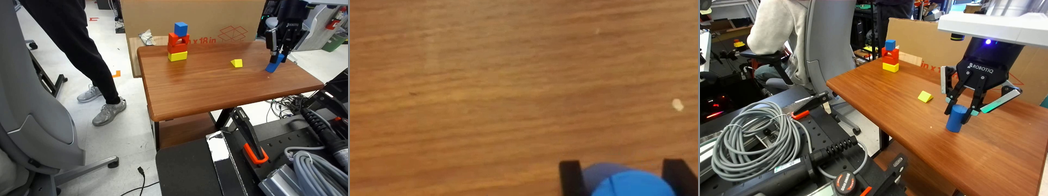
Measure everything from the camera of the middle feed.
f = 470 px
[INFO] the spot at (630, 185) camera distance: 14.3cm
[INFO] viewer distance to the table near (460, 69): 22.4cm
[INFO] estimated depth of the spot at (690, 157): 21.5cm
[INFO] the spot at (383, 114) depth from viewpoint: 22.7cm
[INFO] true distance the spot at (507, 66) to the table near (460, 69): 2.2cm
